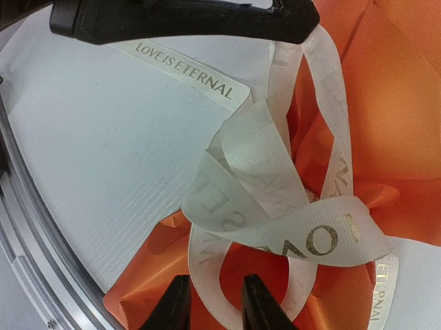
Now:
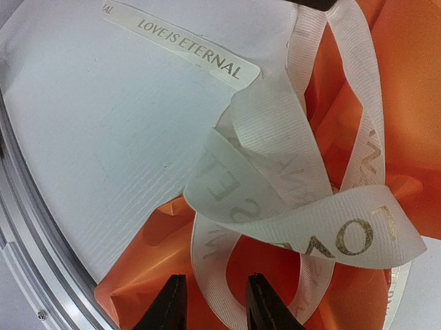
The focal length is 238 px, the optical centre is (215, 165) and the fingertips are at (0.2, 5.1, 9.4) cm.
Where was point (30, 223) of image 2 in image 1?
[40, 238]
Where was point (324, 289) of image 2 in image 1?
[309, 289]
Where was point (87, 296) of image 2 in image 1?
[95, 305]
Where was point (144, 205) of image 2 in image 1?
[147, 219]
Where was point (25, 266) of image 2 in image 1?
[35, 279]
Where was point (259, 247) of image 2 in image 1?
[252, 253]
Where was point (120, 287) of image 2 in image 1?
[128, 293]
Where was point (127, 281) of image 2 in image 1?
[135, 287]
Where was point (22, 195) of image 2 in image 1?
[30, 211]
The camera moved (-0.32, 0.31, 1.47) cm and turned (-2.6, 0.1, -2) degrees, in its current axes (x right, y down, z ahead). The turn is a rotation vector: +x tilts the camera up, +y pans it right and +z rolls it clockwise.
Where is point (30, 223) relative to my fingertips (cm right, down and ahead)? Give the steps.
Same point in image 1: (40, 238)
Lens distortion: too large to triangulate
Depth ≈ 18.0 cm
Right of the camera ≈ -18.2 cm
Down from the camera ≈ 5.7 cm
Offset = (right, down, depth) - fingertips = (-18.2, 5.7, 18.0) - (0.2, 5.1, 9.4) = (-18.4, 0.6, 8.6) cm
Would closing now pinch that exact spot? no
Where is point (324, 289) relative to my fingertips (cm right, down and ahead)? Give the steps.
Same point in image 1: (309, 289)
Lens distortion: too large to triangulate
Depth ≈ 8.4 cm
Right of the camera ≈ 4.6 cm
Down from the camera ≈ 5.3 cm
Offset = (right, down, depth) - fingertips = (4.6, 5.3, 8.4) - (0.2, 5.1, 9.4) = (4.4, 0.2, -1.0) cm
Would closing now pinch that exact spot? maybe
